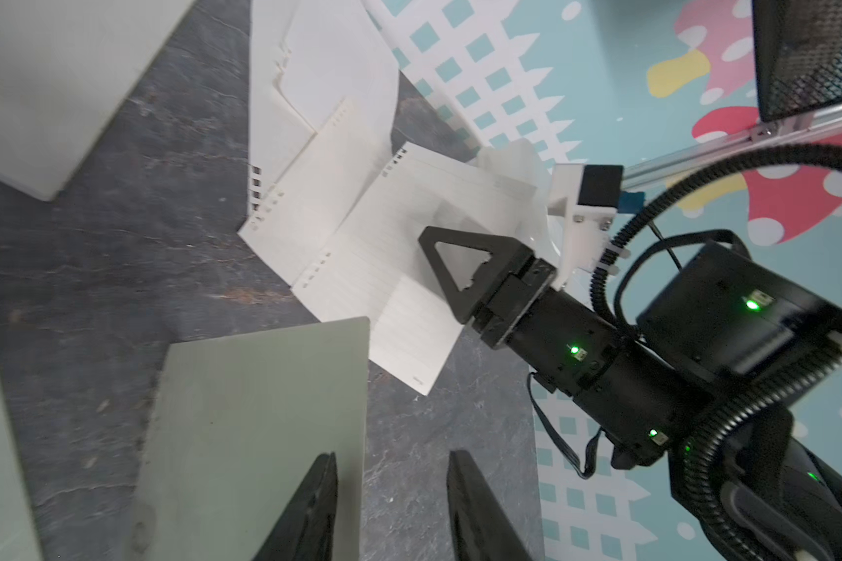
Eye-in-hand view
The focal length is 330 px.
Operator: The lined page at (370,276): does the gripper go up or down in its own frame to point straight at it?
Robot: down
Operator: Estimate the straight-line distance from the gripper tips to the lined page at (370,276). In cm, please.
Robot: 21.3 centimetres
